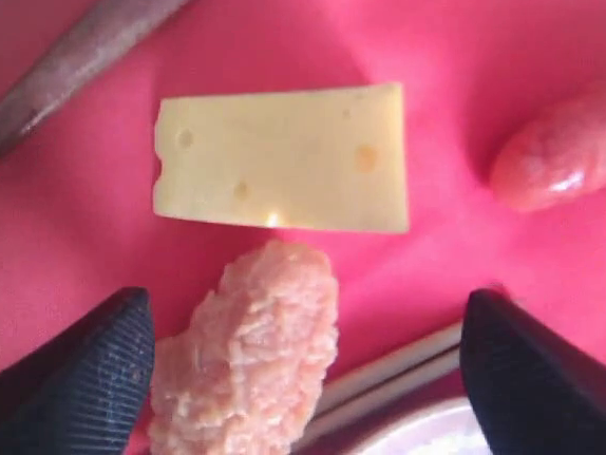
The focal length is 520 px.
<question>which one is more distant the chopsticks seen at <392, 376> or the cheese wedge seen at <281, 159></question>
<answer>The chopsticks</answer>
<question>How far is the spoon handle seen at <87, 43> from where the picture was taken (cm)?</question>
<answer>13.2 cm</answer>
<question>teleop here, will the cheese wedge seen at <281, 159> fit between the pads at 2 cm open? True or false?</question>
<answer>False</answer>
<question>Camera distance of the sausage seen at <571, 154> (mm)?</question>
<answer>142 mm</answer>
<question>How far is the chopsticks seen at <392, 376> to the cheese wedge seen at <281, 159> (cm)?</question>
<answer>7.4 cm</answer>
